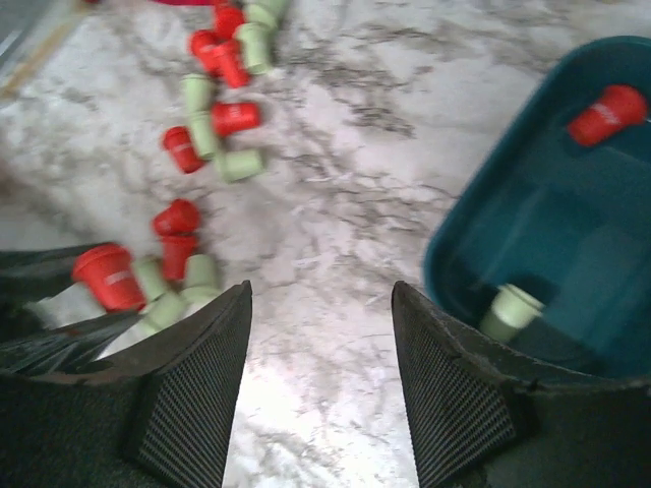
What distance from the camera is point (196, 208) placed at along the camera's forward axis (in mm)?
429

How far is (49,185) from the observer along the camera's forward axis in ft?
1.623

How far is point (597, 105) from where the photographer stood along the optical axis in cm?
30.9

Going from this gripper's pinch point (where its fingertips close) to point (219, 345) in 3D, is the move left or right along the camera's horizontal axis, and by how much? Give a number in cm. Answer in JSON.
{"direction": "left", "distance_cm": 2.2}

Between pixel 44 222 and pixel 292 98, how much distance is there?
13.56 inches

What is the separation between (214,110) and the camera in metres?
0.404

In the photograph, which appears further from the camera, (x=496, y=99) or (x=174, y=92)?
(x=174, y=92)

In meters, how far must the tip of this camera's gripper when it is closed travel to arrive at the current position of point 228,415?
0.052

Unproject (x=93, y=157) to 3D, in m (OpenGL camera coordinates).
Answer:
(-0.285, 0.108, -0.481)

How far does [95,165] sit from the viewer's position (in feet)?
1.570

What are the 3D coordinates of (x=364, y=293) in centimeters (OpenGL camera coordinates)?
(3.4, -4.3, -36.7)

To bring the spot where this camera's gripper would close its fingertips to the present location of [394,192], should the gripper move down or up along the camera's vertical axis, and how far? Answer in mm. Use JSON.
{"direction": "up", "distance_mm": 68}

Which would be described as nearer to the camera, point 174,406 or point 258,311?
point 174,406

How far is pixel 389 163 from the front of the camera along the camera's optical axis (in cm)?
37.9

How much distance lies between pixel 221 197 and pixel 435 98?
23.7 cm

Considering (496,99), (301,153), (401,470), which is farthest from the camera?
(301,153)

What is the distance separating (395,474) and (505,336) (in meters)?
0.151

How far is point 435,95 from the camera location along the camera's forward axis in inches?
14.83

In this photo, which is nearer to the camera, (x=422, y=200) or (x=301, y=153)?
(x=422, y=200)

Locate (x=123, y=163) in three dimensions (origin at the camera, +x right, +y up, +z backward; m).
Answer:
(-0.240, 0.098, -0.467)

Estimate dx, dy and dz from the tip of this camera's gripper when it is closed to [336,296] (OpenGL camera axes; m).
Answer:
(0.014, -0.029, -0.225)

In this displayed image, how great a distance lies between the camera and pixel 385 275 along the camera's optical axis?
0.364 m

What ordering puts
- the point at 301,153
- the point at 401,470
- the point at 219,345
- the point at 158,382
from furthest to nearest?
the point at 301,153, the point at 401,470, the point at 219,345, the point at 158,382

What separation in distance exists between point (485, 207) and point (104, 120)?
0.451 m

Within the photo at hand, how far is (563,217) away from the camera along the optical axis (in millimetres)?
327

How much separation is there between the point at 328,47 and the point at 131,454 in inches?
16.88

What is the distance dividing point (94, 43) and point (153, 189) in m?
0.233
